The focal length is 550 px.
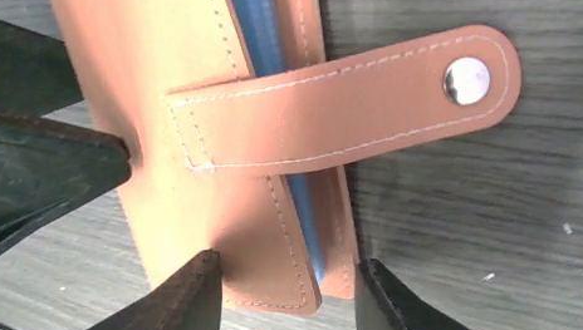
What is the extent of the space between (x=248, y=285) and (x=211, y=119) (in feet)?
0.16

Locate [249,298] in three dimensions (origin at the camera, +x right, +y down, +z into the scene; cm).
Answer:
(-1.2, 3.7, 14.9)

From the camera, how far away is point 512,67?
0.11 m

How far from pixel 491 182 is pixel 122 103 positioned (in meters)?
0.10

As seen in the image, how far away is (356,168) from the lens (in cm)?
14.6

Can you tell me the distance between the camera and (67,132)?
0.13m

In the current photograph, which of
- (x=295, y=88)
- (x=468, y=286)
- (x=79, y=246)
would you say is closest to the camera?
(x=295, y=88)

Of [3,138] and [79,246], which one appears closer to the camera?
[3,138]

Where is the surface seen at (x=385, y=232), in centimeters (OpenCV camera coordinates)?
(2.6, 1.9, 14.8)

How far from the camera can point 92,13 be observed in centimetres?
13.6

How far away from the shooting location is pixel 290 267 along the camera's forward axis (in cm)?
13.8

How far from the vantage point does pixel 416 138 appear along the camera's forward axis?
11.8 cm

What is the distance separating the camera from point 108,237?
0.721ft

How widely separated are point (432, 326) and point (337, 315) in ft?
0.26

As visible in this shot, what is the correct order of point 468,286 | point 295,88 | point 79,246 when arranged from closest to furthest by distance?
point 295,88 → point 468,286 → point 79,246

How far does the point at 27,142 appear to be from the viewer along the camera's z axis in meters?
0.13

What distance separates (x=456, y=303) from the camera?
143mm

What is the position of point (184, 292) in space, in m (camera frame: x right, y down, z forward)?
(-0.022, 0.027, 0.111)

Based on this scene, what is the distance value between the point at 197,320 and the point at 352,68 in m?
0.06

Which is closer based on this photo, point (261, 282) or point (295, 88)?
point (295, 88)

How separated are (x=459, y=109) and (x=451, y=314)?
6.2 centimetres
